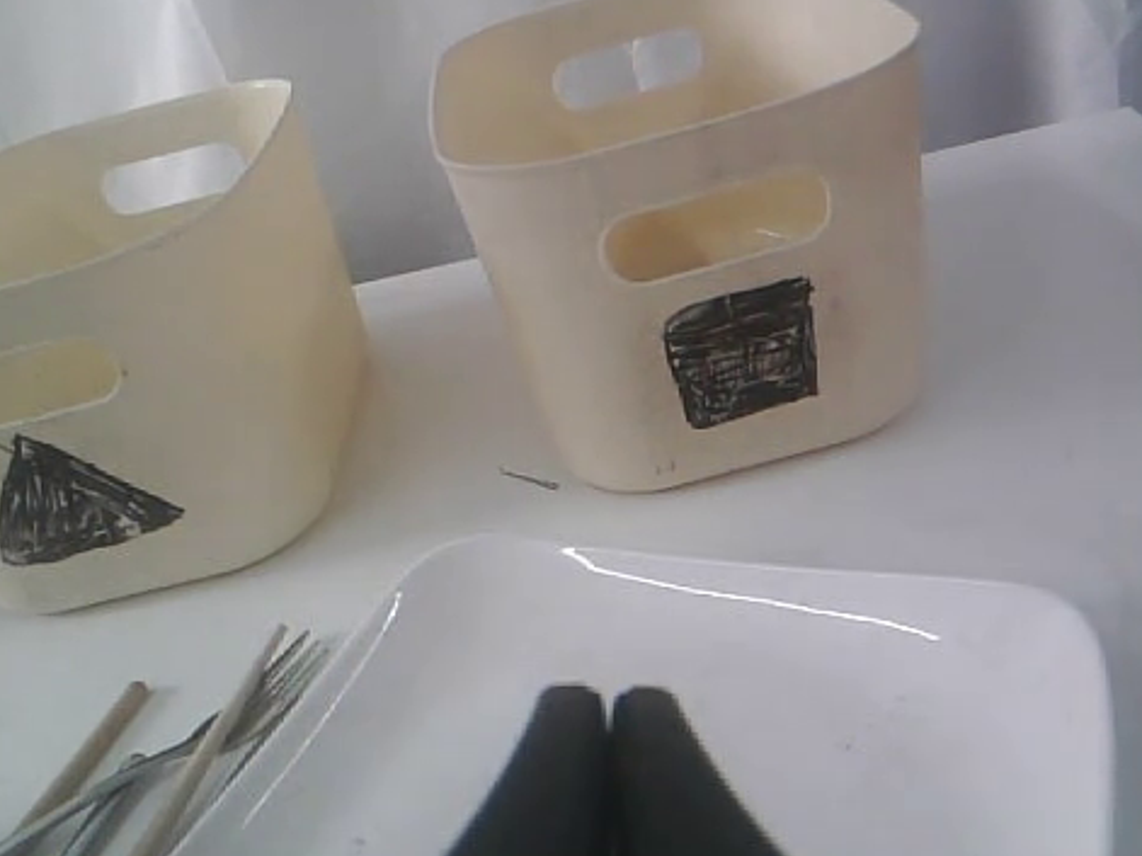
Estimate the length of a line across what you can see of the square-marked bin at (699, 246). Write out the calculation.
True size ≈ 13.7 cm
Edges: (491, 278), (920, 164)
Size in pixels = sqrt((920 - 491)^2 + (278 - 164)^2) = 444 px
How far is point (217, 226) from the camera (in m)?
0.408
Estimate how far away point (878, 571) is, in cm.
35.6
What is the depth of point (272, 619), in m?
0.415
